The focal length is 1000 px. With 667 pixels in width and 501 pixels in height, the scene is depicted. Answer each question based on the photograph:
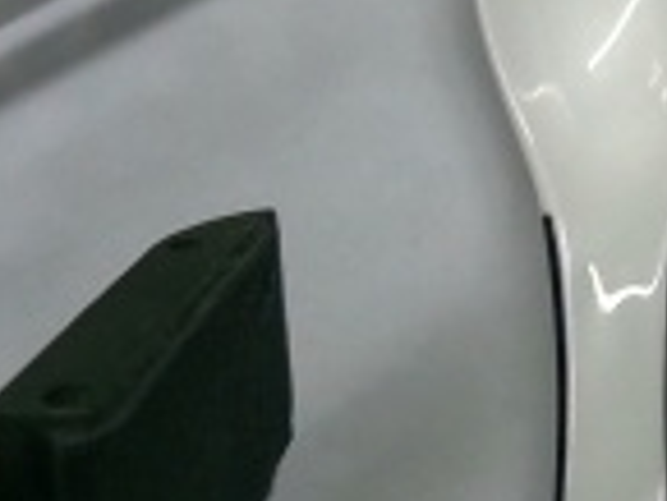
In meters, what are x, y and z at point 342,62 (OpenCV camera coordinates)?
(0.002, -0.029, 0.153)

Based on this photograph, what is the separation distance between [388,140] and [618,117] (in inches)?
1.34

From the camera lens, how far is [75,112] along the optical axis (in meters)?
0.153

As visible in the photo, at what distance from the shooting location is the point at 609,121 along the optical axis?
141mm

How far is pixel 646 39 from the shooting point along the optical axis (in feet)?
0.475

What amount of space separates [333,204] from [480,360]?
3.1 cm

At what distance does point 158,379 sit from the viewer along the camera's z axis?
2.87 inches

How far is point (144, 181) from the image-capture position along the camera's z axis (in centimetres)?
15.0

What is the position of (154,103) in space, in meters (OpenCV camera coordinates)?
(-0.025, -0.022, 0.153)

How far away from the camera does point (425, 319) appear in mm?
141

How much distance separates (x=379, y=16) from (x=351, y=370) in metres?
0.055

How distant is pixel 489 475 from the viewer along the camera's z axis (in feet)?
0.440

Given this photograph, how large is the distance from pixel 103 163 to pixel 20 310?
0.023 meters

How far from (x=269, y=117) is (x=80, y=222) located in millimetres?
30

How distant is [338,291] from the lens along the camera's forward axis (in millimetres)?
143

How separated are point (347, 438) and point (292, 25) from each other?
2.47 inches

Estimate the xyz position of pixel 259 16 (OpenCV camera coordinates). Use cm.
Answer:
(-1.0, -3.6, 15.6)

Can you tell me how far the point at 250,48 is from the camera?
0.508 ft
